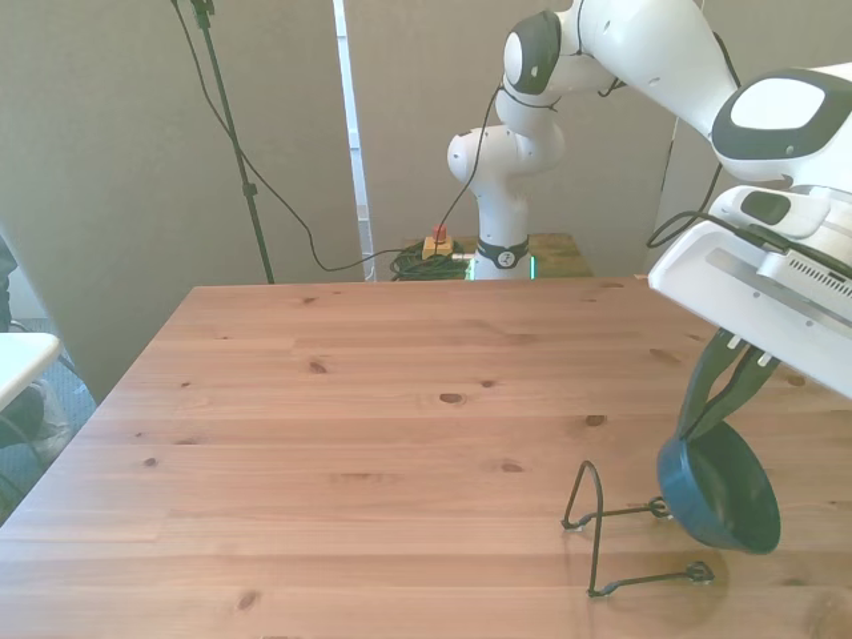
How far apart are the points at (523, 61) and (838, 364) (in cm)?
54.7
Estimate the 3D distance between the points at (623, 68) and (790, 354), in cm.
38.5
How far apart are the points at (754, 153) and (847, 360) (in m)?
0.18
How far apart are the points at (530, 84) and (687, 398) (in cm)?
51.2
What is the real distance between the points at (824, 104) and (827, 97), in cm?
0.5
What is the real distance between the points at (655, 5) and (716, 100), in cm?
12.6
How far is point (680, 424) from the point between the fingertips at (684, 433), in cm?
1.6
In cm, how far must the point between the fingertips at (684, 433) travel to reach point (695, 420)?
1.9
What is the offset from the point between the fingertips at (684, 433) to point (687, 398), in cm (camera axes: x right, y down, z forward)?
0.3, -3.0, 0.1
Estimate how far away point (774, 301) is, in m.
0.42
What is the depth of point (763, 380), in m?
0.43
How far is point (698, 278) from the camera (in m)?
0.43
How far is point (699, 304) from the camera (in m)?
0.43
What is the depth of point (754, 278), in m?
0.42
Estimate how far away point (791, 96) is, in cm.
42.1
